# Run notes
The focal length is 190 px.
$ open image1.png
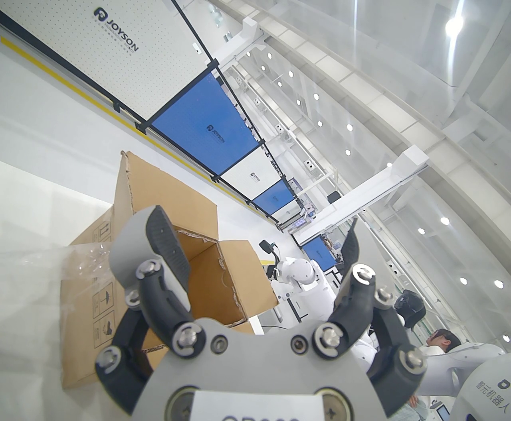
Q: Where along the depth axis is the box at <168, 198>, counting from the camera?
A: The box at <168, 198> is at a depth of 0.43m.
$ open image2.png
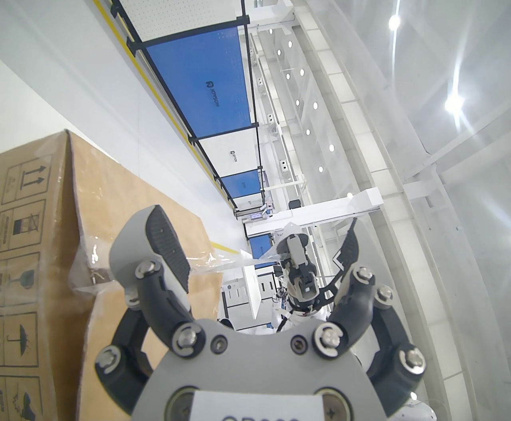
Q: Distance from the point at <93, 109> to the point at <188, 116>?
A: As the crow flies, the point at <188, 116> to the point at <93, 109> is 1.68m.
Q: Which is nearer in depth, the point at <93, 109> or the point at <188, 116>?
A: Depth-wise, of the point at <93, 109> and the point at <188, 116>, the nearer is the point at <93, 109>.
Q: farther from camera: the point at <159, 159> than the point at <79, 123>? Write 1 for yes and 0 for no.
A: 1
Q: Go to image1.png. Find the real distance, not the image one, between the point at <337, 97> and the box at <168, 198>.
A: The Euclidean distance from the point at <337, 97> to the box at <168, 198> measures 10.70m.
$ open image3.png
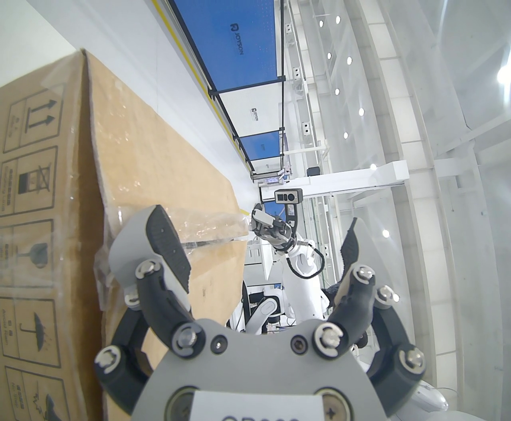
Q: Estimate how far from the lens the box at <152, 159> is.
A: The camera depth at the box at <152, 159> is 0.14m.
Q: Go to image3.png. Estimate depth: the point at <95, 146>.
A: Seen from the camera, the point at <95, 146> lies at a depth of 0.10m.
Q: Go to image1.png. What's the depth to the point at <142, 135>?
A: The point at <142, 135> lies at roughly 2.14m from the camera.
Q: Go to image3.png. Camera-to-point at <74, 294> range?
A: The point at <74, 294> lies at roughly 0.08m from the camera.
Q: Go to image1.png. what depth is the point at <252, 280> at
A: From the lens, the point at <252, 280> is about 0.55m away.
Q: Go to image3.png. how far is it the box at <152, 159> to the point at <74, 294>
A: The box at <152, 159> and the point at <74, 294> are 0.10m apart.
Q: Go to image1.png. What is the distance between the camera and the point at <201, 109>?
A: From the lens, the point at <201, 109> is about 2.36m away.
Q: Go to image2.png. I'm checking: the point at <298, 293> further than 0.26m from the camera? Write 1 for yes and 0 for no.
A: 1
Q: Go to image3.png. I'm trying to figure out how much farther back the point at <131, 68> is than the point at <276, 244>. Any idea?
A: The distance from the camera to the point at <131, 68> exceeds that to the point at <276, 244> by 0.76m.
